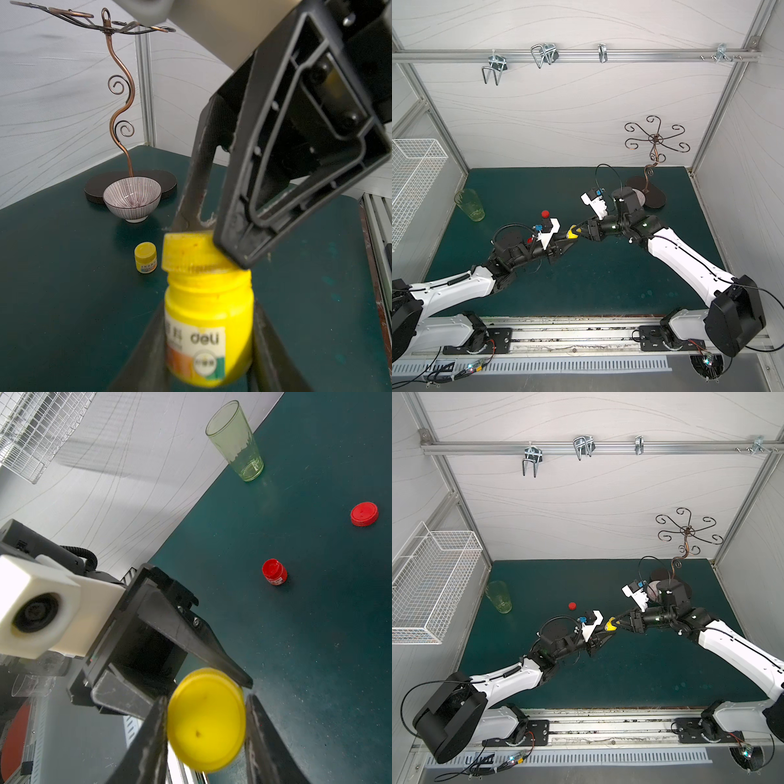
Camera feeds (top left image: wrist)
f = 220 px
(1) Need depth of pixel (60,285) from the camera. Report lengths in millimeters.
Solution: 350 mm
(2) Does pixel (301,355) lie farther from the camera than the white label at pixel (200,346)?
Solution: yep
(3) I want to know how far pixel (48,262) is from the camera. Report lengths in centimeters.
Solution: 38.3 cm
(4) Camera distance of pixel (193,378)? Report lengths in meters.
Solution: 0.070 m
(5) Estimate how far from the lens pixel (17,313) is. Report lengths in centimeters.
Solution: 31.5 cm
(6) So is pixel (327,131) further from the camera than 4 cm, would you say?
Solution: yep
